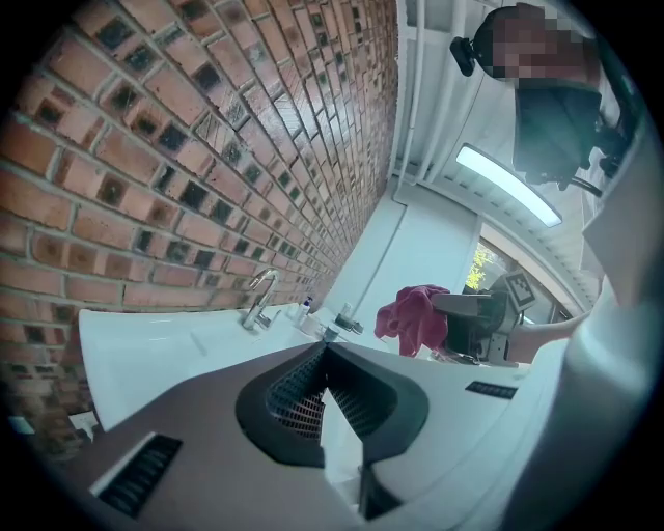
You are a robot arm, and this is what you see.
Which object lies further away from the lens, the faucet located at (x=260, y=301) or the cloth located at (x=413, y=315)? faucet
whether the spot at (x=249, y=272) is farther from the viewer than the spot at (x=238, y=172) Yes
How far is the faucet located at (x=260, y=301) located from the cloth located at (x=413, y=315) (cm)? Number only. 50.3
Is the spot at (x=425, y=144) nearer the camera than the spot at (x=454, y=199), or is it the reverse? spot at (x=425, y=144)
